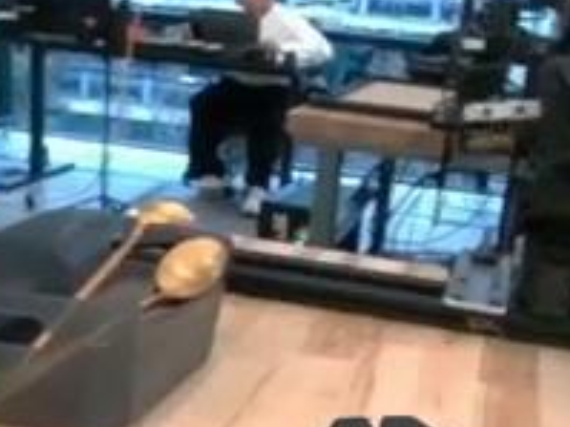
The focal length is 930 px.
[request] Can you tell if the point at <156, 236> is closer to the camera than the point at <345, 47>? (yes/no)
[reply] yes
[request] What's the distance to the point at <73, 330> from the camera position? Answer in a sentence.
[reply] In this image, the depth of the point at <73, 330> is roughly 19.3 inches.
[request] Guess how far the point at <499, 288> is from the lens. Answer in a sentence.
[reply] The estimated depth of the point at <499, 288> from the camera is 30.9 inches.
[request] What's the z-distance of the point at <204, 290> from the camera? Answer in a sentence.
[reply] Along the camera's viewing axis, the point at <204, 290> is 24.0 inches out.
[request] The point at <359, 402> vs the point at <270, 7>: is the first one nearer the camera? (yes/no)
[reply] yes
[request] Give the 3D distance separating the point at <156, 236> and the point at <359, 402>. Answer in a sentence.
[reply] The vector from the point at <156, 236> to the point at <359, 402> has a length of 7.5 inches.
